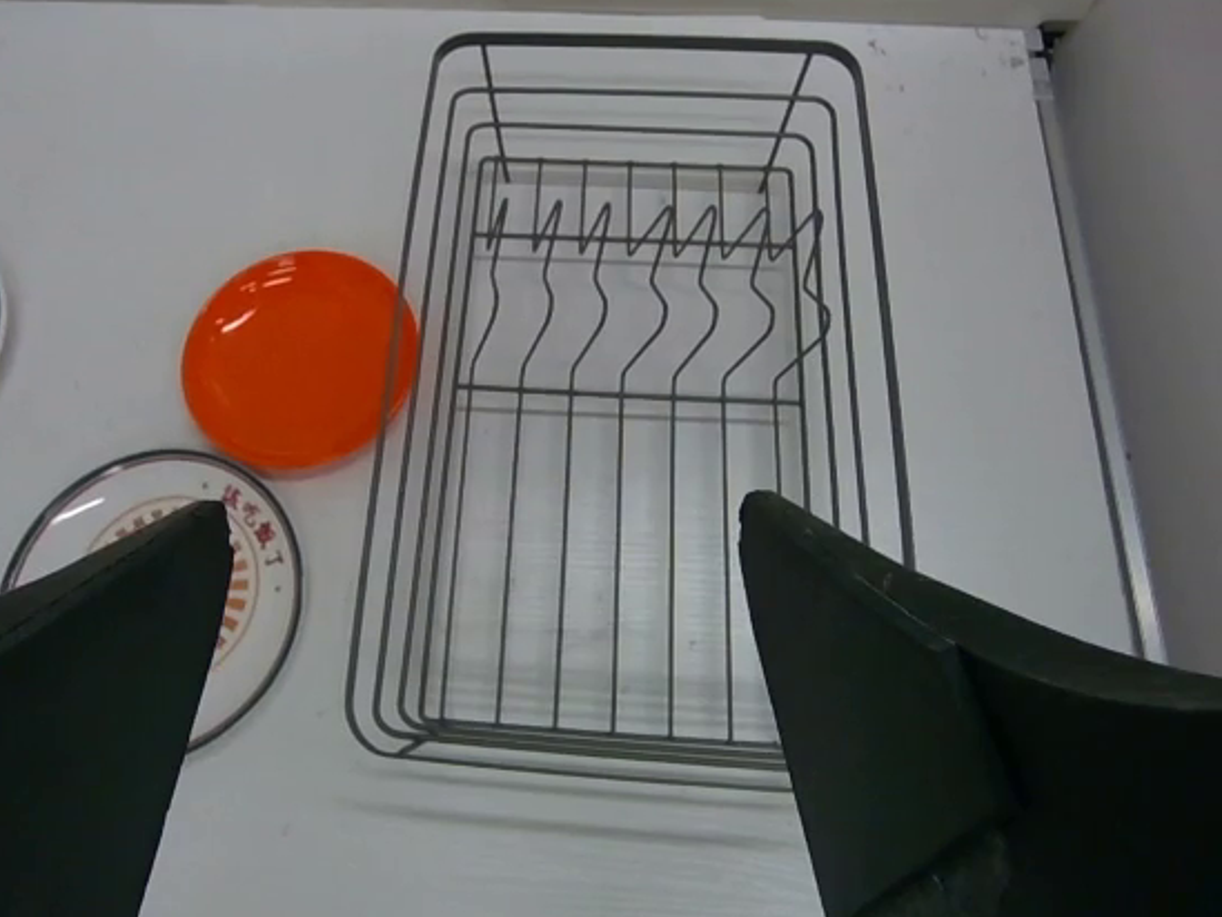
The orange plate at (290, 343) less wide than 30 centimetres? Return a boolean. True
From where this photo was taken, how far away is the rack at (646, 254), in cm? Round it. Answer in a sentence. The camera sees the rack at (646, 254) at a depth of 59 centimetres.
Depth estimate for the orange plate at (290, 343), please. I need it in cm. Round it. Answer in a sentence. The orange plate at (290, 343) appears at a camera distance of 57 centimetres.
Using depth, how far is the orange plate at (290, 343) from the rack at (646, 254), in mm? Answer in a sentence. The Euclidean distance from the orange plate at (290, 343) to the rack at (646, 254) measures 241 millimetres.
